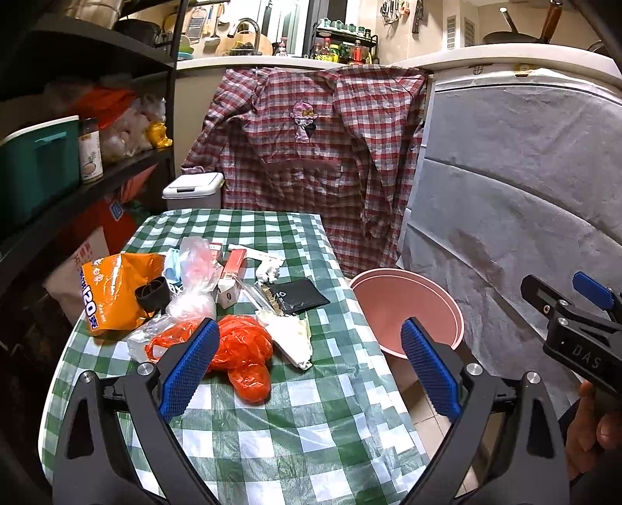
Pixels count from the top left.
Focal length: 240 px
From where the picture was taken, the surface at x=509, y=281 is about 12.3 in away.
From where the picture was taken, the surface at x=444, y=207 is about 19.4 in away.
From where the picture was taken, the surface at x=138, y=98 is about 24.0 in away.
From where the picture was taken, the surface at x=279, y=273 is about 16.6 in away.
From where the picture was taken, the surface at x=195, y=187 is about 27.6 in away.
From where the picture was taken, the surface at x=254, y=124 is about 30.6 in away.
